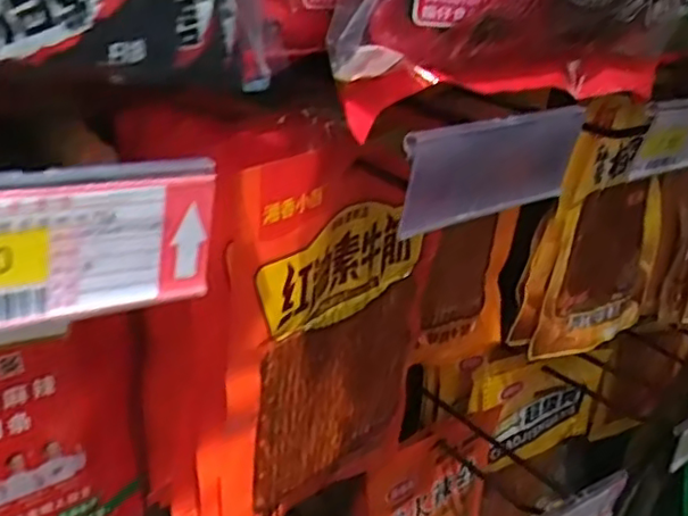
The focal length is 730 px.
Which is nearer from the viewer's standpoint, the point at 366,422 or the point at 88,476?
the point at 88,476

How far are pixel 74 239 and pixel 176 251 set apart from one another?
32 millimetres

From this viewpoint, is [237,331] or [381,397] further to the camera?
[381,397]

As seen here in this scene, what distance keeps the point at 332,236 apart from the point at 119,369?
0.14 m

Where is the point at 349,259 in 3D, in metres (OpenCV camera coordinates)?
(0.003, 0.001, 0.404)

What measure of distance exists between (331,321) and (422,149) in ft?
0.52

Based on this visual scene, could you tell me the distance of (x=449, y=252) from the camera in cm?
61.0

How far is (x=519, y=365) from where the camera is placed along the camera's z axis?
0.76 meters

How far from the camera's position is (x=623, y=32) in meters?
0.32

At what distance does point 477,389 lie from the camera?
2.425 feet

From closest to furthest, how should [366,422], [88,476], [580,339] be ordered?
[88,476]
[366,422]
[580,339]

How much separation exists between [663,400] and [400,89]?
662 mm

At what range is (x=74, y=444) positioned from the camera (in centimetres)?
39.8

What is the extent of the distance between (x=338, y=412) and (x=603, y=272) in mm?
399

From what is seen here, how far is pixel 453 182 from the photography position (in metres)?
0.29

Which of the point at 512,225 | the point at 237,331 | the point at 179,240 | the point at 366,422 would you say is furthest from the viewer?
the point at 512,225

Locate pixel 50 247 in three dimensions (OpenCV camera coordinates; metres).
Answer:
(-0.078, -0.003, 0.193)

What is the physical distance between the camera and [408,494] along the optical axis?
2.073 feet

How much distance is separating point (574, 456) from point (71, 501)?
0.61 metres

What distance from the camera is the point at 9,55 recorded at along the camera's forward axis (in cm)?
17.2

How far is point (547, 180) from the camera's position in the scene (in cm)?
34.1

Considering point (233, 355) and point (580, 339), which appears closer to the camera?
point (233, 355)

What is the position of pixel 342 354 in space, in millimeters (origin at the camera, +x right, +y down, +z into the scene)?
(-1, 56, 426)
